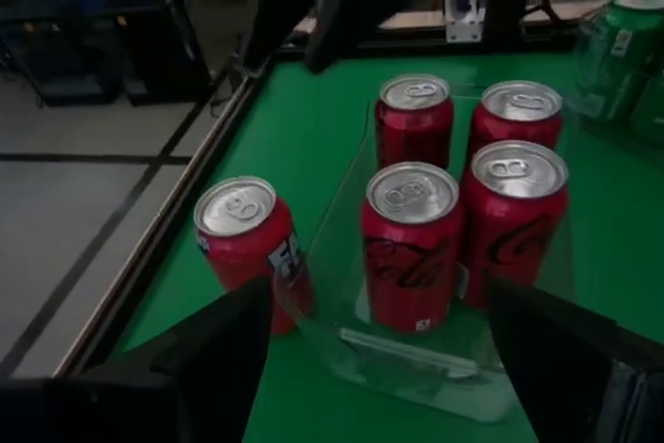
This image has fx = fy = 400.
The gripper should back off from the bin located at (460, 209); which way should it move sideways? Left
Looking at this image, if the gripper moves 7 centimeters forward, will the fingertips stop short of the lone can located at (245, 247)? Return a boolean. True
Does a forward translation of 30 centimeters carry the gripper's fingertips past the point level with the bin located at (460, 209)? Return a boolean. True
